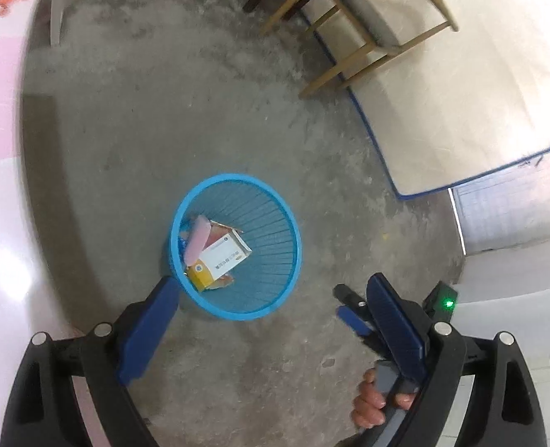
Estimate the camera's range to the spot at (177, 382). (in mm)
511 millimetres

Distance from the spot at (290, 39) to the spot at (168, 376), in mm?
1399 millimetres

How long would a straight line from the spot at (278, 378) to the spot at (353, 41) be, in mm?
1494 millimetres

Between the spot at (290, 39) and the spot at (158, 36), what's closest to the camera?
the spot at (158, 36)

